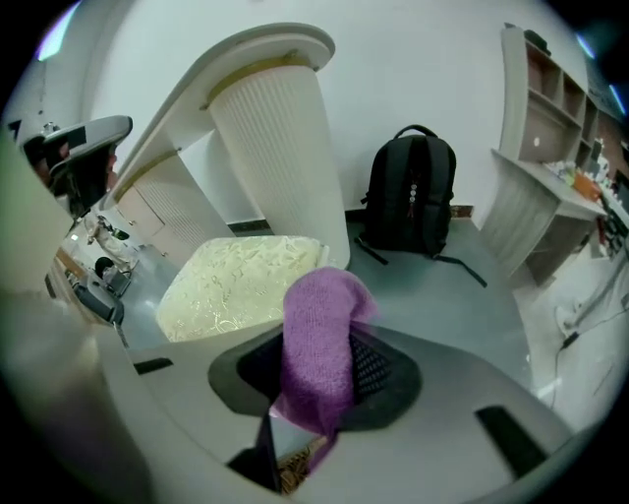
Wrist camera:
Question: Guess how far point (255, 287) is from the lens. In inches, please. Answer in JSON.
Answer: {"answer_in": 7.6}

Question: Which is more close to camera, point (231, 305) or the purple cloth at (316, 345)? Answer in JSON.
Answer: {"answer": "purple cloth at (316, 345)"}

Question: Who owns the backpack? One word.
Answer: Unknown

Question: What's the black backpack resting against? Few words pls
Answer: a plain white wall

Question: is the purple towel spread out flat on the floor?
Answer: No, it's bunched up in the gripper.

